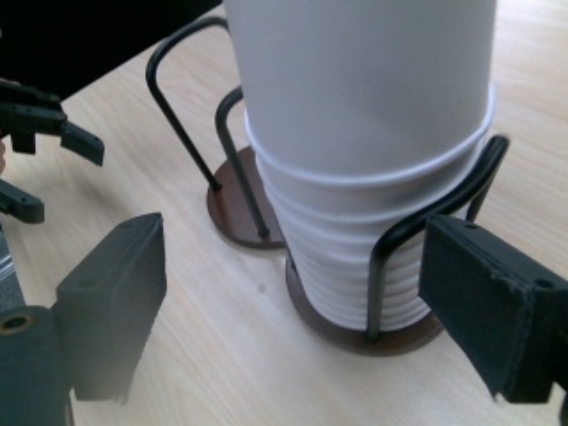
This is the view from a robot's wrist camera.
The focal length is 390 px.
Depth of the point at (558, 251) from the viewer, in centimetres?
24.1 centimetres
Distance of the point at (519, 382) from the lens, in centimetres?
7.3 centimetres
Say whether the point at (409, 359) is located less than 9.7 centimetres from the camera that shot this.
No
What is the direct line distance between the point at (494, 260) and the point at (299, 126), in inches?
2.5 inches
